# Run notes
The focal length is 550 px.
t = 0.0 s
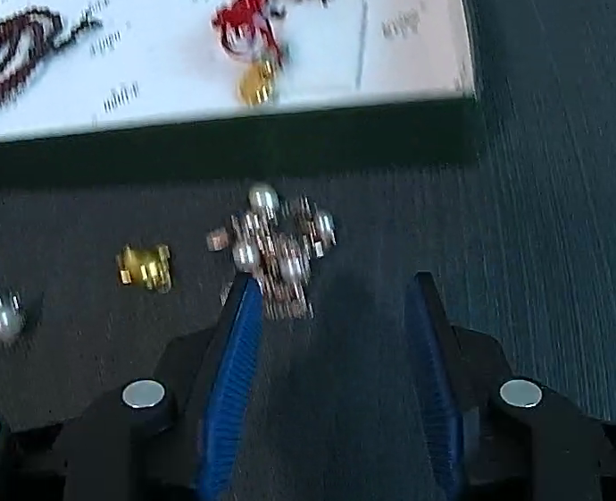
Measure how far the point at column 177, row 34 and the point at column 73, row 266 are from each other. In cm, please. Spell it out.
Twelve centimetres.
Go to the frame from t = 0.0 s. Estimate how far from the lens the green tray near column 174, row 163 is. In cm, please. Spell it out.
Nineteen centimetres.
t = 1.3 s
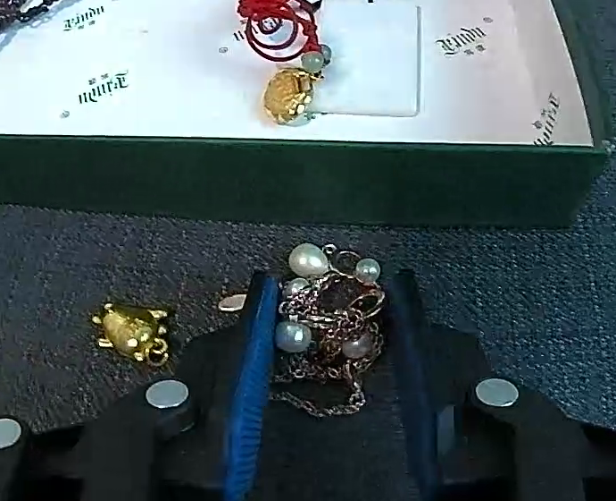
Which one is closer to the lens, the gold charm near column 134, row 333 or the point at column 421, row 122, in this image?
The gold charm near column 134, row 333.
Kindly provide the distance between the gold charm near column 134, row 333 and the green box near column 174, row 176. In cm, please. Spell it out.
Four centimetres.
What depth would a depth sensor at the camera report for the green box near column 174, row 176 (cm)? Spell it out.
Thirteen centimetres.
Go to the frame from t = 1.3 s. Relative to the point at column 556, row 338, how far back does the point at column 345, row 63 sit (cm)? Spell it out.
Five centimetres.
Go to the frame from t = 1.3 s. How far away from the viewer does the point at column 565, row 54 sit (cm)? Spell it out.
Thirteen centimetres.
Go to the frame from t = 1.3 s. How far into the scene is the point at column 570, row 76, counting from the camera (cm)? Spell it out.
Thirteen centimetres.
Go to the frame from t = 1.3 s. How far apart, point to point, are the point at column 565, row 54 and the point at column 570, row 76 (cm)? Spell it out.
One centimetre.
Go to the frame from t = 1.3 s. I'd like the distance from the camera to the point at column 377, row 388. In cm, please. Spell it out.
Twelve centimetres.
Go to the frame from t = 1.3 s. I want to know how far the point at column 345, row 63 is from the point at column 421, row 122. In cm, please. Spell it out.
Three centimetres.
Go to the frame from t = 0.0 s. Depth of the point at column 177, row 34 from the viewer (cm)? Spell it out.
Twenty-four centimetres.
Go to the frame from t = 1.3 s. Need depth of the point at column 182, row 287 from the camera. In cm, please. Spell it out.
Fourteen centimetres.
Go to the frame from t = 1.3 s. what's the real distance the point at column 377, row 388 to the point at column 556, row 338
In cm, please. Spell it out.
Five centimetres.
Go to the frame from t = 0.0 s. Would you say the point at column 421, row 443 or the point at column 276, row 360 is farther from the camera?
The point at column 276, row 360.
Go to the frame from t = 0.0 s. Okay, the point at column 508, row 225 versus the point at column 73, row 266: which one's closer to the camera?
The point at column 508, row 225.
